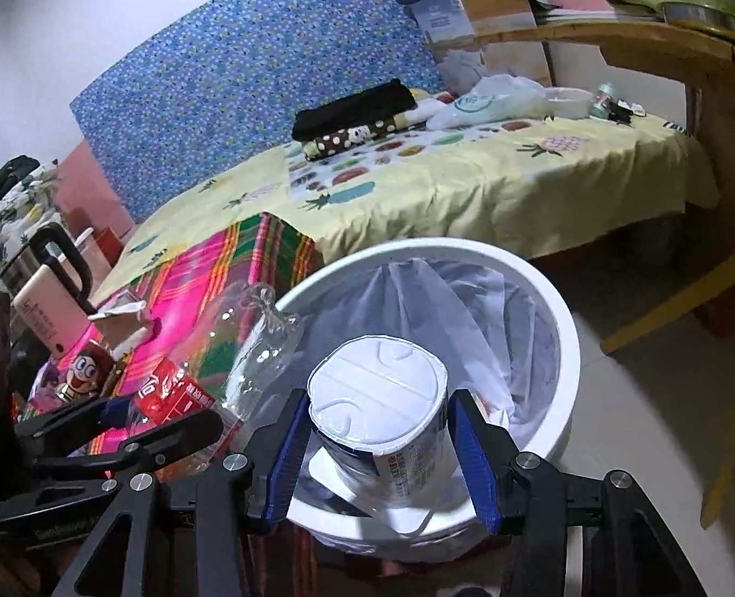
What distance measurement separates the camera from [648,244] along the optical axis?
741mm

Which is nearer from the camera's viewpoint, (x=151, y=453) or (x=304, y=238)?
(x=151, y=453)

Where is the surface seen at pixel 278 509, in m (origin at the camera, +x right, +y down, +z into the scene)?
(-0.022, 0.050, 0.066)

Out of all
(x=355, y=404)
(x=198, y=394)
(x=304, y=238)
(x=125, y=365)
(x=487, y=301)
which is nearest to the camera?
(x=355, y=404)

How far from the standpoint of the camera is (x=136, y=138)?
112.3 cm

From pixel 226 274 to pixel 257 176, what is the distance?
0.87 m

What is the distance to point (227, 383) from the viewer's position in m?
0.24

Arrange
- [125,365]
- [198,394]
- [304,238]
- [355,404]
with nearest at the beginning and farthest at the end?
[355,404]
[198,394]
[125,365]
[304,238]

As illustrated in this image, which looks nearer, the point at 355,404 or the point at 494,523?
the point at 494,523

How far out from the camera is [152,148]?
1177 millimetres

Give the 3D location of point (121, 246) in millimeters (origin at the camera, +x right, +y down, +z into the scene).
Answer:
(-1191, -271, 1277)

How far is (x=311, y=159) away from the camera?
1034mm

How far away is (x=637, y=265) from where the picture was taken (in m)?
0.78

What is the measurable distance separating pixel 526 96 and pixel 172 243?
1.11 meters

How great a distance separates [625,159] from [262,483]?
77.5cm

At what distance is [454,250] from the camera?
0.883 ft

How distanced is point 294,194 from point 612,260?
3.139ft

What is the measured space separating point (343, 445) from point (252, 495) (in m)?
0.04

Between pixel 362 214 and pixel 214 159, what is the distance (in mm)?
1096

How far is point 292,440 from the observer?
0.09 metres

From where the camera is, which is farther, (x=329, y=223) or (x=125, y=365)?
(x=329, y=223)

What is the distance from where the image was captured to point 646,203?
511 millimetres

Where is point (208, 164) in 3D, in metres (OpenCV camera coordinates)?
(-0.712, -0.612, 1.289)
